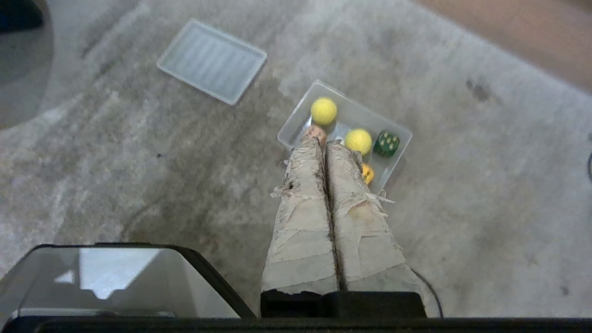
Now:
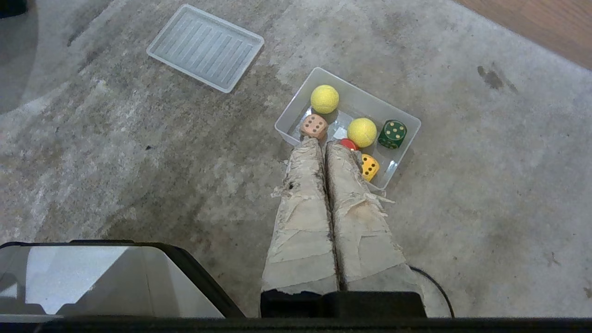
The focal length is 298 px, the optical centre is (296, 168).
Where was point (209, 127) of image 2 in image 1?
[215, 136]
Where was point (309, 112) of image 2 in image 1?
[309, 123]
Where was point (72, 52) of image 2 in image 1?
[86, 65]
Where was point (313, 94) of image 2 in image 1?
[313, 106]
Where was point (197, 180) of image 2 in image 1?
[205, 186]
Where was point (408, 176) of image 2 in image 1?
[401, 183]
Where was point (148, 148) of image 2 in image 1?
[158, 156]
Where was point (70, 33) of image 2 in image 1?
[84, 46]
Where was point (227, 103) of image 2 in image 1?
[232, 114]
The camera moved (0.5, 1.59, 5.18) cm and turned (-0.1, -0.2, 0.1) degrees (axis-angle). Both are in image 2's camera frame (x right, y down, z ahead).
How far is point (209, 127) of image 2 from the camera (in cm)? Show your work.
In image 1: (215, 136)
Lens distortion: small
Corrected for the turn = (215, 136) rotated by (0.1, 0.2, -0.1) degrees = (216, 136)
Shift in y = 136 - 127 = 9 px, too small to triangulate
Depth: about 71.1 cm
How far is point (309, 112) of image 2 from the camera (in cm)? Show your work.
In image 1: (309, 123)
Lens distortion: small
Corrected for the turn = (309, 123) rotated by (0.1, 0.2, -0.1) degrees = (310, 122)
Shift in y = 122 - 112 = 10 px
Pixels from centre = 122 - 168 = -46 px
Depth = (focal length * move down - pixels from centre * move ahead) / shift = (298 * 1.59 - (-46) * 5.18) / 10 = (473.82 - (-238.28)) / 10 = 712.1 / 10 = 71.2 cm
